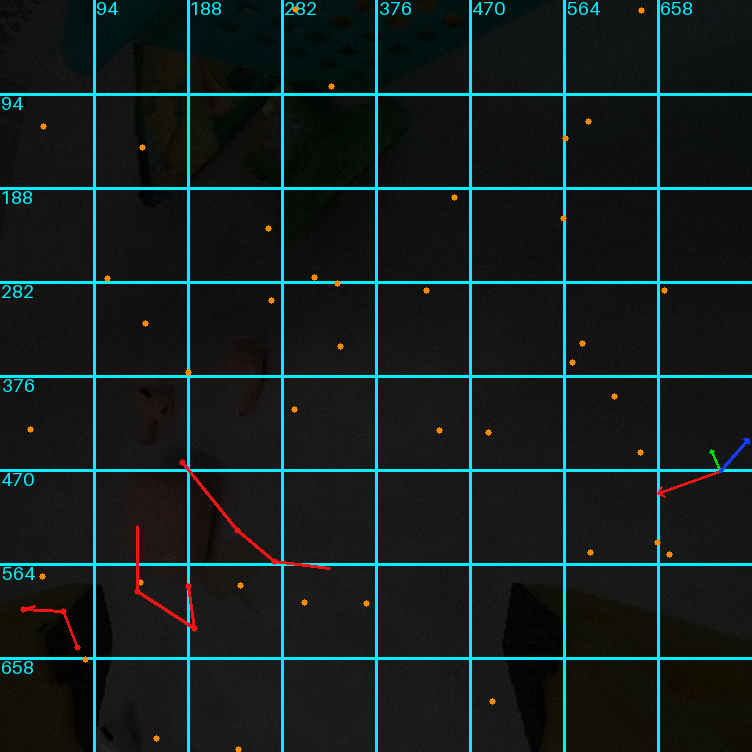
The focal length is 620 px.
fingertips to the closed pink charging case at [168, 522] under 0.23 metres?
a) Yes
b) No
a) Yes
